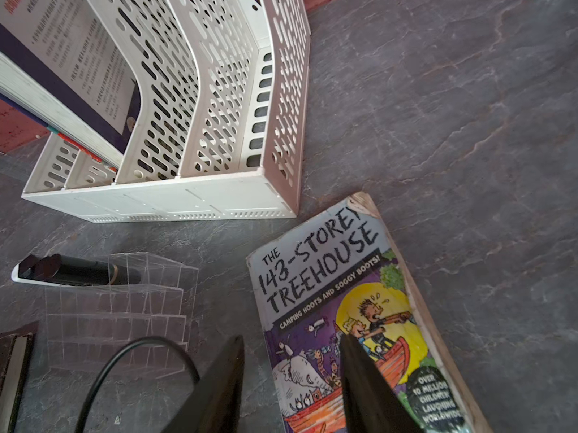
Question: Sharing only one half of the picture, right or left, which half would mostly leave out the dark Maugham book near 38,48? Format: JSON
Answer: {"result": "right"}

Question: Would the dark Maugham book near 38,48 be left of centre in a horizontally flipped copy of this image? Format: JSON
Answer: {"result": "no"}

